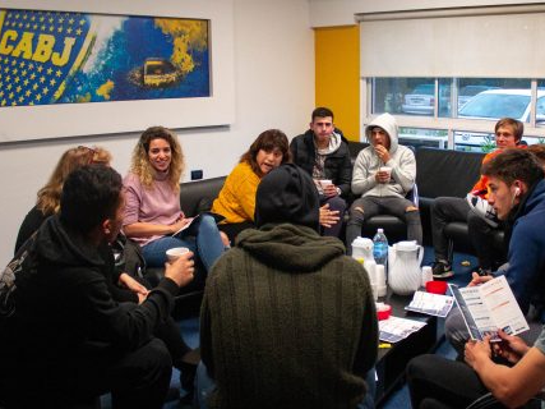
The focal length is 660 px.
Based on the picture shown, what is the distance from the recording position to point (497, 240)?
4.34 meters

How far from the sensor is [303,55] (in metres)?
7.10

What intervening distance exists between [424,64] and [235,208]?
9.52ft

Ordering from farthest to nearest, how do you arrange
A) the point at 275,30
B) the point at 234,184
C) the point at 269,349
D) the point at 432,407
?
the point at 275,30 → the point at 234,184 → the point at 432,407 → the point at 269,349

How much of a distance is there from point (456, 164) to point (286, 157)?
1.87 metres

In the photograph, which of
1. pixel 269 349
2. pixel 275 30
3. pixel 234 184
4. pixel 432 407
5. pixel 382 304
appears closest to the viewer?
pixel 269 349

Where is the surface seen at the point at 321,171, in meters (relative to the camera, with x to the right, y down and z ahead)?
(0.41, -0.27, 5.46)

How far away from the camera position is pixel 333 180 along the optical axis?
217 inches

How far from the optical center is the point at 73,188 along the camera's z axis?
6.96 feet

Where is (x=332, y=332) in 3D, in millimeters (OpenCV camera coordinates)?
(153, 328, 1669)

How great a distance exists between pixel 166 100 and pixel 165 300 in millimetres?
3617

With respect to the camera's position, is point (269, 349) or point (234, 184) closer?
point (269, 349)

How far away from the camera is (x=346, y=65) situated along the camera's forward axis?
272 inches

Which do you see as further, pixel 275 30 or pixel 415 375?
pixel 275 30

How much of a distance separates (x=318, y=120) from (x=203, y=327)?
147 inches

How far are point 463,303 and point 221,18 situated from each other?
15.0 ft

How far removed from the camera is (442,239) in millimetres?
4865

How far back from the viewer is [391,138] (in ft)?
16.8

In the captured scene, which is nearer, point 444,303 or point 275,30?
point 444,303

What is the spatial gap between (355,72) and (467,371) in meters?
5.07

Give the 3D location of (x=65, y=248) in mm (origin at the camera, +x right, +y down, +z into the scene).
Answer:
(-629, 135, 2060)

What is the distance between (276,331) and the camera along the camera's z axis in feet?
5.46

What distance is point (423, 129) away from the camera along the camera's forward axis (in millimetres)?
6528
